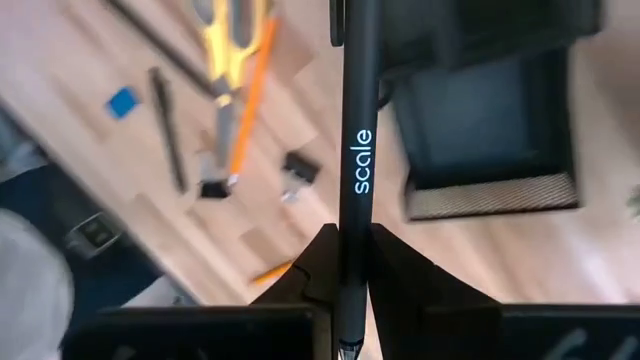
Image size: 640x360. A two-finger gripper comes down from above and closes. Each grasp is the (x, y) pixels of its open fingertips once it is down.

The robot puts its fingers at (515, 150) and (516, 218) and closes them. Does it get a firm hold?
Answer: Yes

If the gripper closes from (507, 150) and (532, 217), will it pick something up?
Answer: Yes

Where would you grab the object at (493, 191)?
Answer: [[455, 160], [465, 220]]

